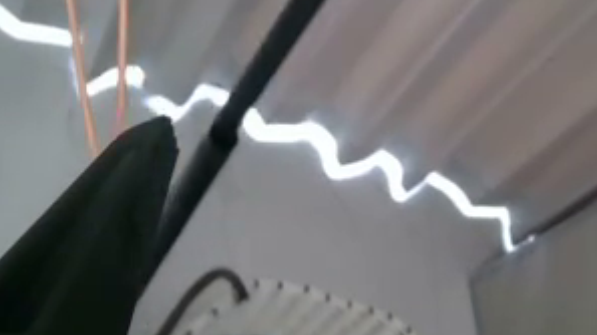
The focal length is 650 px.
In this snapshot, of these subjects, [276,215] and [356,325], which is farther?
[276,215]

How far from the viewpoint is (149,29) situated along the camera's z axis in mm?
1324

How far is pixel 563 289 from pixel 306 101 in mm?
709

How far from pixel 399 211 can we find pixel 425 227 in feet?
0.263

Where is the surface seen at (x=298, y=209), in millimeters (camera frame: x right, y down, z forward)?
(5, 92, 1449)

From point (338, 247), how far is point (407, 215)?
9.06 inches

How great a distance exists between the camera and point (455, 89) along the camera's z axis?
4.642ft

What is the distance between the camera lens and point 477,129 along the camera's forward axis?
150.8 cm

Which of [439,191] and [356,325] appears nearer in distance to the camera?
[356,325]

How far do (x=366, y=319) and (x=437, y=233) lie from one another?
2.458ft

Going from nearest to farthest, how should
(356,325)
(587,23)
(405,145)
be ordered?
(356,325), (587,23), (405,145)

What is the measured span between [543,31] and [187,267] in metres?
0.835

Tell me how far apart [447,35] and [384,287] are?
57.1cm

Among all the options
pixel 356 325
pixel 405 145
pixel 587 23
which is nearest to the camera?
pixel 356 325

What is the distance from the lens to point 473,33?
128.4 centimetres

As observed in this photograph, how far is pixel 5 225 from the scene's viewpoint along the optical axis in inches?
45.71

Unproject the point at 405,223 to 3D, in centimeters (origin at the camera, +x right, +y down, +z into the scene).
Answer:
(26.3, 13.6, 157.7)

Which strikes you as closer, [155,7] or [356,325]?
[356,325]

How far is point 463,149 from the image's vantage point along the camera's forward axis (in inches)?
62.17

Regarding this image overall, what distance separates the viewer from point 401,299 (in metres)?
1.462

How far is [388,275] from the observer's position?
1477 mm

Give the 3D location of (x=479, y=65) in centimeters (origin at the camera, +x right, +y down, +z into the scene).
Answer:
(38.7, -21.8, 135.4)

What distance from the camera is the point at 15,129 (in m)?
1.248
